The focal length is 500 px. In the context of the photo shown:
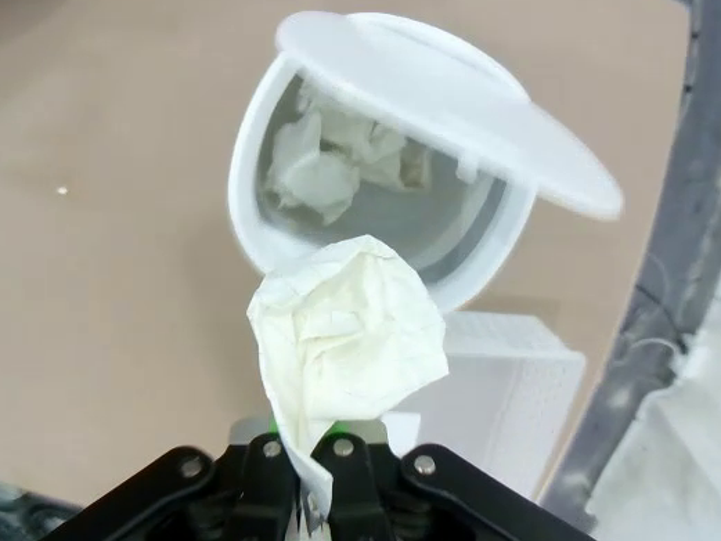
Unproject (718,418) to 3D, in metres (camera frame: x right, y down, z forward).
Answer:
(1.039, 0.429, 1.156)

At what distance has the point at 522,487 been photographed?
14.65 inches

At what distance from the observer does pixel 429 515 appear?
0.316 ft

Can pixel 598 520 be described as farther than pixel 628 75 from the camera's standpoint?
Yes

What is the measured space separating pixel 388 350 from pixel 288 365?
2.5 centimetres

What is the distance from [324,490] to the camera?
0.316ft

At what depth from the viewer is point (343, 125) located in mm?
277

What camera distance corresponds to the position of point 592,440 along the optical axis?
61.42 inches

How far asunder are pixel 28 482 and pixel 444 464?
1.959ft

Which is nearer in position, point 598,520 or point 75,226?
point 75,226

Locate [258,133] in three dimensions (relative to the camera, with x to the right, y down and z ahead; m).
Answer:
(-0.044, -0.059, 0.208)

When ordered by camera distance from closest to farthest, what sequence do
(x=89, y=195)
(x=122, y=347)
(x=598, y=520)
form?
(x=89, y=195) < (x=122, y=347) < (x=598, y=520)

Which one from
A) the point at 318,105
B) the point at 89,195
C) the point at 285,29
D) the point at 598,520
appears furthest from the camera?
the point at 598,520

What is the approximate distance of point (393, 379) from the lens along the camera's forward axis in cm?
12.3

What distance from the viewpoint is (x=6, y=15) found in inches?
11.20

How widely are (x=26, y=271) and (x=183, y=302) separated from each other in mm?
149

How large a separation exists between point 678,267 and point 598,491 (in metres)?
0.875

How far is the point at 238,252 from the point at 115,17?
19.9 centimetres

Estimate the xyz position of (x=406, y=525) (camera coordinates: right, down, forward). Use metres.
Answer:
(0.010, 0.055, 0.100)

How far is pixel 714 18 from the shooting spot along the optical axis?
1.049 metres

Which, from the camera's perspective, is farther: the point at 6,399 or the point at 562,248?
the point at 6,399

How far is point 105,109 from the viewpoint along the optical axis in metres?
0.322

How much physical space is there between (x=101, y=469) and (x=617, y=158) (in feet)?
1.875
